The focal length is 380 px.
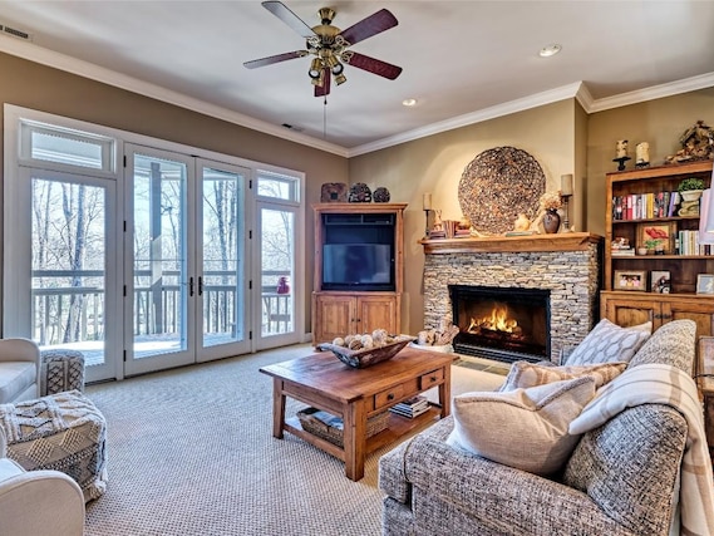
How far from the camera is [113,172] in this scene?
11.8 ft

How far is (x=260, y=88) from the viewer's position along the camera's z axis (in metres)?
3.88

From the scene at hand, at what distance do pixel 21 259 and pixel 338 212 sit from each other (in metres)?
3.34

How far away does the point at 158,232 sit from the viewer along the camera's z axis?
3.95 m

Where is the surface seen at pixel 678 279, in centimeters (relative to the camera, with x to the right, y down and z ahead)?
(311, 11, 383)

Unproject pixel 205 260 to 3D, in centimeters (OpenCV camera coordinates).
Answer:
(-176, -9, 432)

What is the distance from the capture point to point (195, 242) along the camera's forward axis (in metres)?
4.20

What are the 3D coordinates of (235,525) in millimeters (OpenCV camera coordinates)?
(-547, 1149, 1678)

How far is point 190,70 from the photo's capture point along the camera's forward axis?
11.5ft

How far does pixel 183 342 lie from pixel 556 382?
3894 mm

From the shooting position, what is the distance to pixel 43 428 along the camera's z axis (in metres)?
1.67

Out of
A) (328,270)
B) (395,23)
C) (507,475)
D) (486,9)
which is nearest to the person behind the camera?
(507,475)

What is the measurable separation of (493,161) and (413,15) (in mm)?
2150

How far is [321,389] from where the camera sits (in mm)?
2122

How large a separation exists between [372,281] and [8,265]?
3.72 meters

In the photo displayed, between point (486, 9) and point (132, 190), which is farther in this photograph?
point (132, 190)

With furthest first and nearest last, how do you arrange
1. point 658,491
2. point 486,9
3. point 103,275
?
point 103,275, point 486,9, point 658,491

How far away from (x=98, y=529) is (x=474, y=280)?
13.2 ft

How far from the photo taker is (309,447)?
2.40 metres

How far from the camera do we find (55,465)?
5.35 feet

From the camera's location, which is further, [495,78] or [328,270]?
[328,270]

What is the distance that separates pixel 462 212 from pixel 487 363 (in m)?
1.82

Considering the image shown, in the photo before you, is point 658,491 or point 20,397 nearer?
point 658,491
